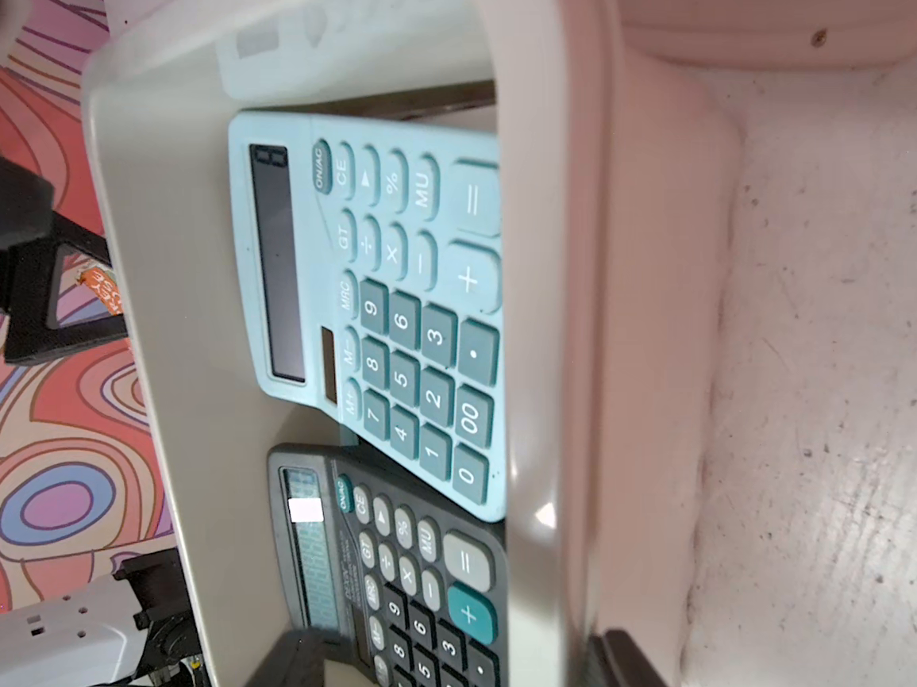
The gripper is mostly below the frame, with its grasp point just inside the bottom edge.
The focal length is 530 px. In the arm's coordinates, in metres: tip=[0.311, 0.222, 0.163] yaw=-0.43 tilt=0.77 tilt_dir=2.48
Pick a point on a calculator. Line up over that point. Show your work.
Calculator: pixel (391, 566)
Spot straight below the gripper: (745, 410)
Gap right in the image ~ -0.094 m
Gap up in the image ~ -0.059 m
Image right, in the arm's axes = (cos(yaw), sin(yaw)) = (cos(-0.43), sin(-0.43)) = (0.909, -0.417)
Image up, in the arm's axes = (-sin(yaw), cos(yaw)) = (0.417, 0.909)
Move = gap right * image right + gap up * image up = -0.094 * (0.909, -0.417) + (-0.059) * (0.417, 0.909) = (-0.110, -0.014) m
New position = tip + move = (0.311, 0.222) + (-0.110, -0.014) = (0.201, 0.208) m
Distance to move = sqrt((-0.110)**2 + (-0.014)**2) = 0.111 m
Lined up to begin with (within 0.02 m)? 0.111 >= 0.02, so no
